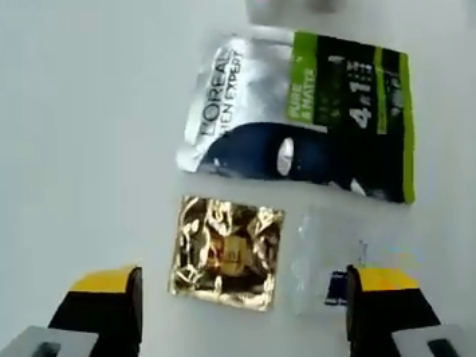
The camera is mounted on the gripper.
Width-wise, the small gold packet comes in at 2.4 inches.
